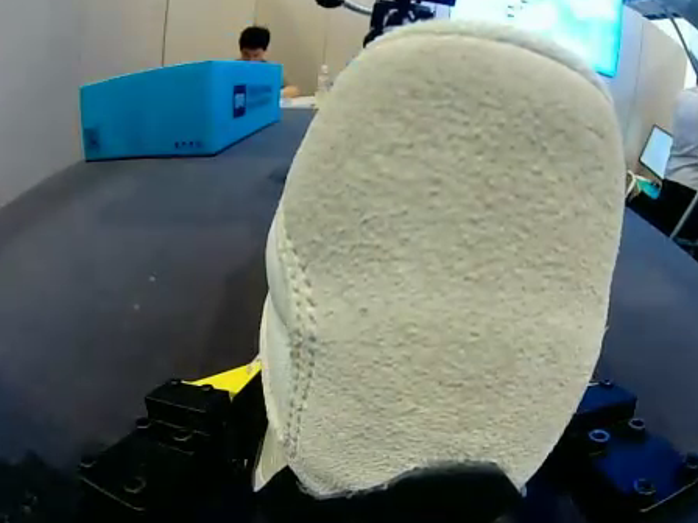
I want to know how far the surface at column 290, row 21 is from the camera.
A: 202.2cm B: 92.0cm
Answer:
A
Distance of the surface at column 441, row 470 from the lens?
A: 4.9cm B: 3.0cm
Answer:
A
Which has more distance from the camera: the surface at column 600, row 3 or the surface at column 130, row 368?
A: the surface at column 600, row 3 B: the surface at column 130, row 368
Answer:
A
Please tell me the depth of the surface at column 622, row 75 as seen from the camera.
A: 147.1cm B: 78.8cm
Answer:
A
Less than 7cm from the camera: is that where the surface at column 130, row 386 is?
A: Yes B: No
Answer:
B
For this image, determine the depth of the surface at column 619, row 103.
A: 255.7cm B: 159.6cm
Answer:
B
Next, the distance between the surface at column 130, row 368 and the surface at column 441, row 470.
A: 8.2cm B: 14.4cm
Answer:
B
